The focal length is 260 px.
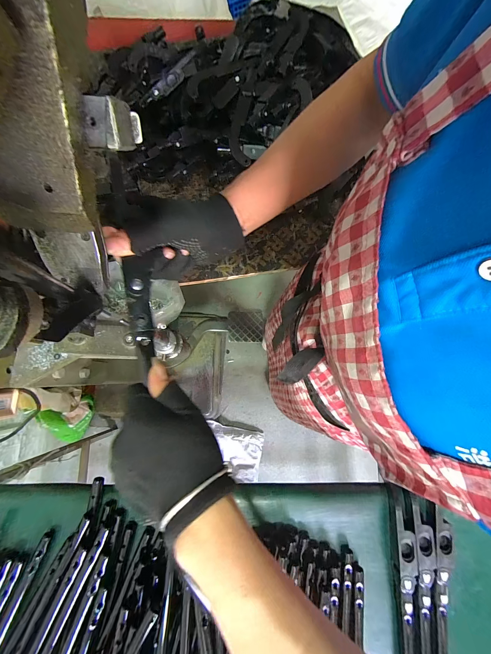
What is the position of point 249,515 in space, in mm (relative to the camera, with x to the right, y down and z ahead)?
(6, 298, 411)

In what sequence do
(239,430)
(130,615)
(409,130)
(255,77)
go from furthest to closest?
(239,430), (255,77), (130,615), (409,130)

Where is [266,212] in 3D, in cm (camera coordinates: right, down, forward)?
(2.2, -12.1, 27.4)

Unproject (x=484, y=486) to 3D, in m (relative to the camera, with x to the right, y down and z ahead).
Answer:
(0.114, 0.076, 0.124)

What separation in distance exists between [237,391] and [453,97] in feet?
3.780

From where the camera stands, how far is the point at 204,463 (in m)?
0.191

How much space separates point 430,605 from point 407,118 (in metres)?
0.583

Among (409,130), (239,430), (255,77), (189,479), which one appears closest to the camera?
(409,130)

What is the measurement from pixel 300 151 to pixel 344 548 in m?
0.541

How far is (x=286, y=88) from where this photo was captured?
503mm

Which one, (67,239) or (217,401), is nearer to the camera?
(67,239)

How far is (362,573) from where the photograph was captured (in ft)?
1.278

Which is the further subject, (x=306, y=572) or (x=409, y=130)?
(x=306, y=572)

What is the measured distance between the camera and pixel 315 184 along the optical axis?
11.56 inches

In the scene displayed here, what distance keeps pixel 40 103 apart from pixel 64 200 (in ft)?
0.128

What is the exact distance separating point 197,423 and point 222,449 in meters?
0.995

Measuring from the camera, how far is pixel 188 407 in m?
0.214

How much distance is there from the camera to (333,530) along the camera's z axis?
40.7cm

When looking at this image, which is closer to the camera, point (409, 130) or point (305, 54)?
point (409, 130)

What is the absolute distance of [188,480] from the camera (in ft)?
0.602

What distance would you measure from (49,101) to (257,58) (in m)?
0.640

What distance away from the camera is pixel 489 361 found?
11.6cm

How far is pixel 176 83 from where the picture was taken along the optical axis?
53.2 centimetres
